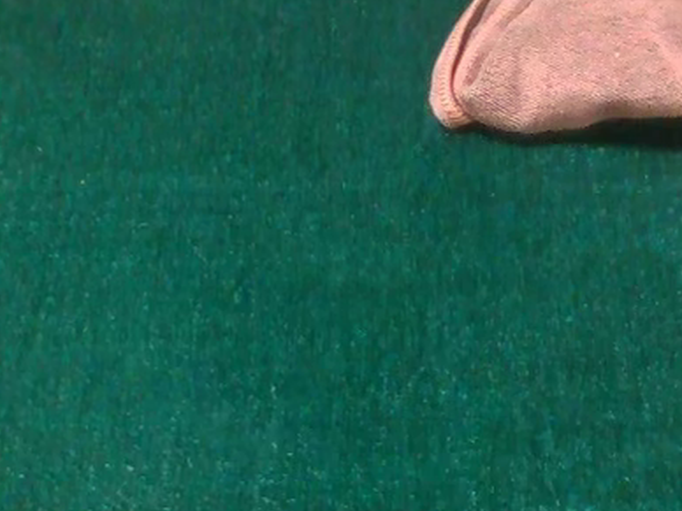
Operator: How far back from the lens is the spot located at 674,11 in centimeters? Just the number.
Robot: 46.2
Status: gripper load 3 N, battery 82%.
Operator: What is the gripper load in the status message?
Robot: The gripper load is 3 N.
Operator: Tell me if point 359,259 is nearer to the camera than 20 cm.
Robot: no
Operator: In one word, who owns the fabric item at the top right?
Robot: Unknown
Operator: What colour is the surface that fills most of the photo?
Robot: Dark green
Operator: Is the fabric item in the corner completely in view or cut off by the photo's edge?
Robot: It is cut off by the edge of the photo.
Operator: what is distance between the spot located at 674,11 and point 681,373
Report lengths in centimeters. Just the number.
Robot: 16.0
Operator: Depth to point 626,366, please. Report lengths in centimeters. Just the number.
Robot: 40.5
